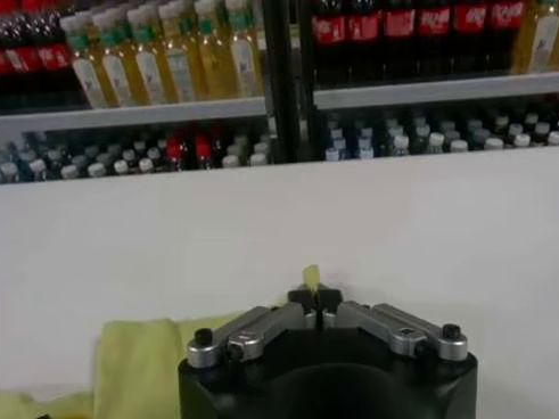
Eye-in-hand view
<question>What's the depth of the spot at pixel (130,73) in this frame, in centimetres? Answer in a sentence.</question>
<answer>It's roughly 87.0 centimetres from the lens.</answer>
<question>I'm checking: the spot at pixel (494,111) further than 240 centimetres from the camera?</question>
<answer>nope</answer>
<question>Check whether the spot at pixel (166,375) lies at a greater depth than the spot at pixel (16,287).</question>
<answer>nope</answer>
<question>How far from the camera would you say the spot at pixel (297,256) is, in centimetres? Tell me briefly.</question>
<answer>About 26.2 centimetres.</answer>
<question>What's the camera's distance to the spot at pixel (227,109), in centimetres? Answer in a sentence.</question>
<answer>I'd say 85.2 centimetres.</answer>
